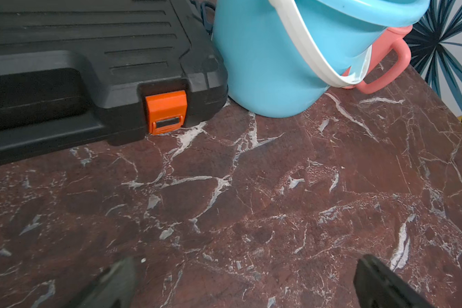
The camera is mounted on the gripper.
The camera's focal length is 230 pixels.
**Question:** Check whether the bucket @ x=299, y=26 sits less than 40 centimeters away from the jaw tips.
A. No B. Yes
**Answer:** B. Yes

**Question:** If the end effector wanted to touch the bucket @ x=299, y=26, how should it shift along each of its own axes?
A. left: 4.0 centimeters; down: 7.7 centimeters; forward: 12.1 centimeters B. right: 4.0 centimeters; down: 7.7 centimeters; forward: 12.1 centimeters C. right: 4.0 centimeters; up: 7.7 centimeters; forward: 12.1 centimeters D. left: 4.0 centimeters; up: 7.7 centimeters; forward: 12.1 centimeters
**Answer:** C. right: 4.0 centimeters; up: 7.7 centimeters; forward: 12.1 centimeters

